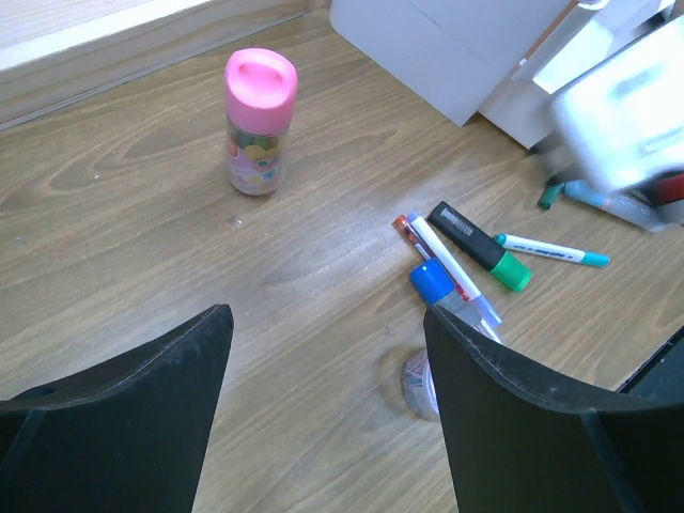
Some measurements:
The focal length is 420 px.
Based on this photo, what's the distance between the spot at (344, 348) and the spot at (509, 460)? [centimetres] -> Approximately 26.0 centimetres.
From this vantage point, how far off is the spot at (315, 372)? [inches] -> The spot at (315, 372) sits about 12.7 inches away.
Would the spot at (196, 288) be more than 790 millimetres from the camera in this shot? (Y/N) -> N
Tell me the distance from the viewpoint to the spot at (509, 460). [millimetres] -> It's about 76 millimetres away.
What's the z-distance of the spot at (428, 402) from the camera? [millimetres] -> Somewhere near 300 millimetres.
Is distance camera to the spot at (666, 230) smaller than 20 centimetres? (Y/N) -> N
